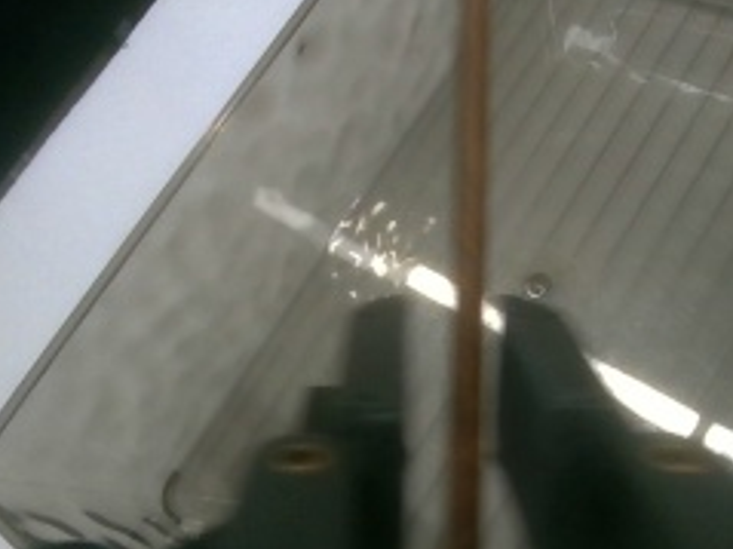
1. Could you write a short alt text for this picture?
A thin brown stick runs between two dark gripper jaws above a shiny, see-through ridged surface.
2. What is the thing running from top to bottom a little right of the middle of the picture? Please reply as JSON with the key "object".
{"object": "thin brown stick"}
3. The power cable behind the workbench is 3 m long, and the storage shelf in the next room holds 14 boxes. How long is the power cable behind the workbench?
The power cable behind the workbench is 3 m long.
4. Not the pixel distance, the real one: how far is the spot at (498, 16) from the point at (691, 213)?
It comes to 107 mm.
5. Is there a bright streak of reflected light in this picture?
Yes, a bright streak of reflected light runs diagonally across the shiny surface.
